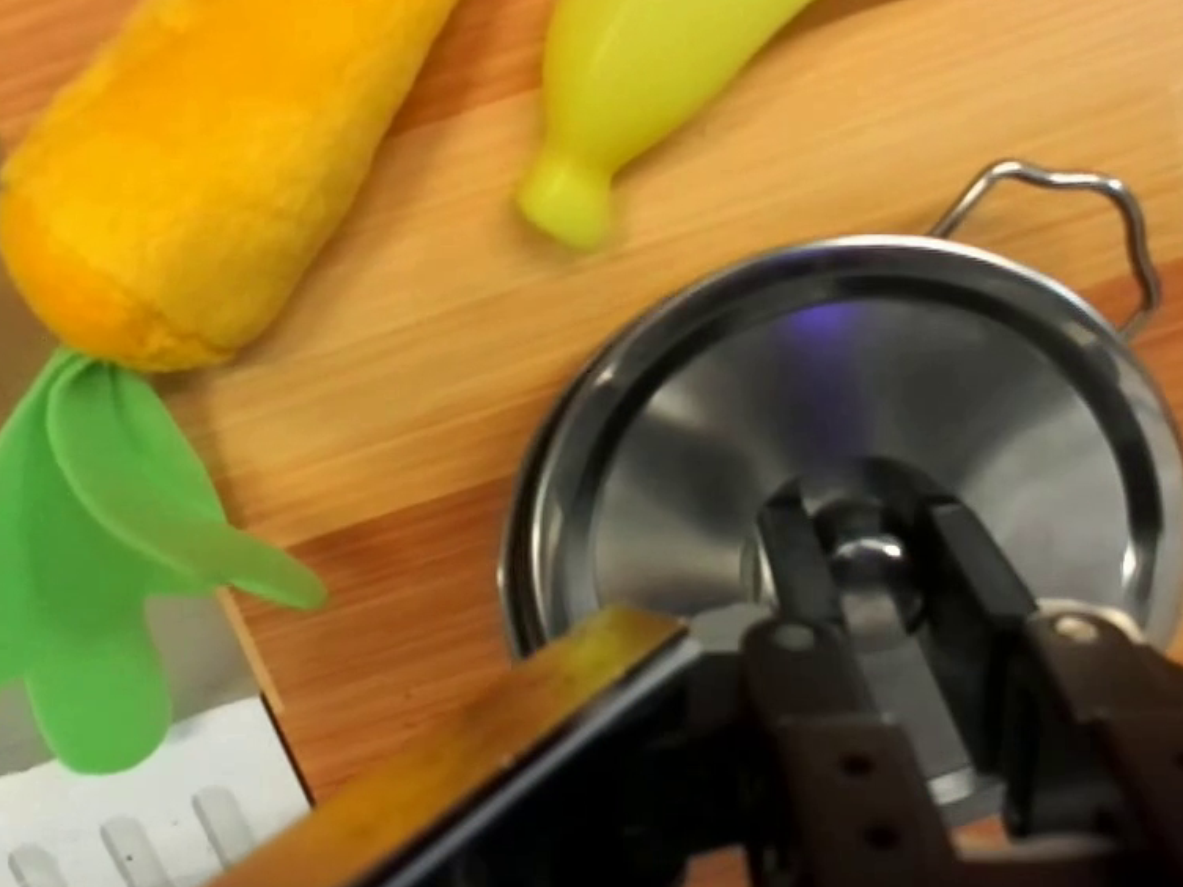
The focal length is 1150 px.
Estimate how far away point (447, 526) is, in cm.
20.8
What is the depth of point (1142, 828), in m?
0.09
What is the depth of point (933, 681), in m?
0.16
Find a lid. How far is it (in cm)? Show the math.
Pixel: (872, 348)
Opposite edges: (533, 447), (1177, 439)
Span in pixels = sqrt((1177 - 533)^2 + (447 - 439)^2) = 644 px
Actual span ≈ 9.7 cm
Distance = focal length * actual span / span in pixels = 1150 * 9.7 / 644 = 17.3 cm
